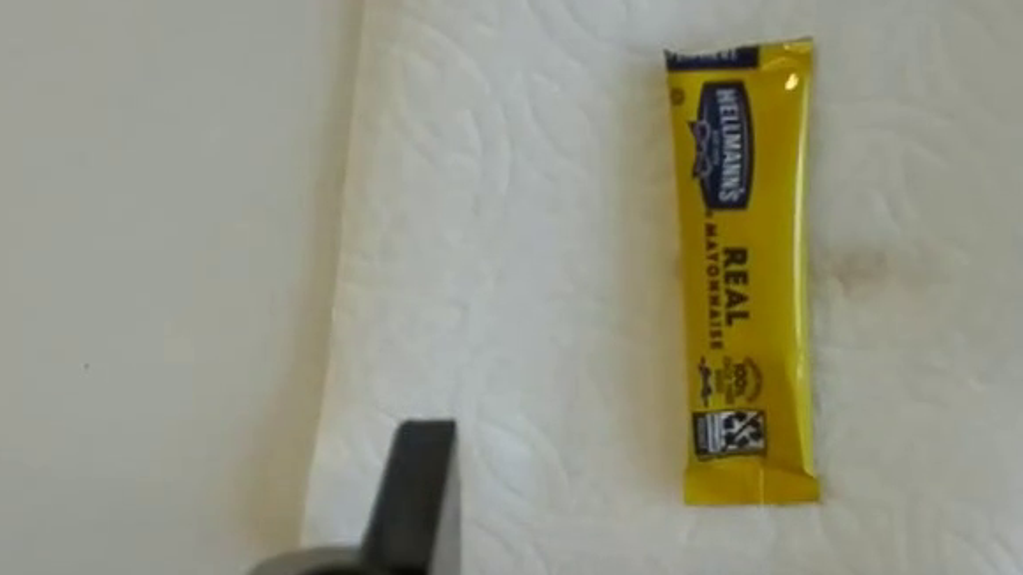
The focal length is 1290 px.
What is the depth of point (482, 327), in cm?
28.3
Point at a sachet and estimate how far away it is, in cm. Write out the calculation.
Position in the image: (750, 276)
Endpoints: (739, 47), (747, 505)
Size in pixels = sqrt((747 - 739)^2 + (505 - 47)^2) = 458 px
Real size ≈ 9.9 cm
Depth = focal length * real size / size in pixels = 1290 * 9.9 / 458 = 27.9 cm
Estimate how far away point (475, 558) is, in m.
0.302
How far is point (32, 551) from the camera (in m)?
0.328
